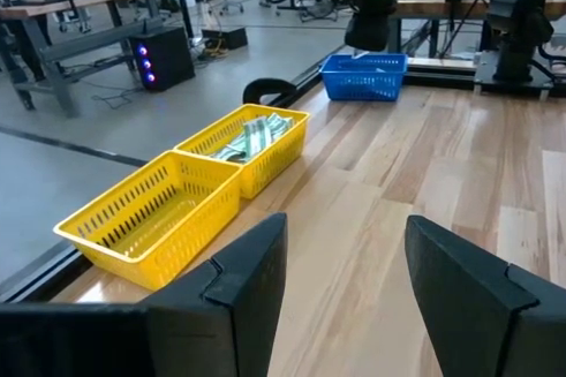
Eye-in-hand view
Which direction, left or right, aligns the end effector with the yellow bin near (146, 226)?
left
Estimate how far from the lens the yellow bin near (146, 226) is. (in inches)
about 16.4 inches
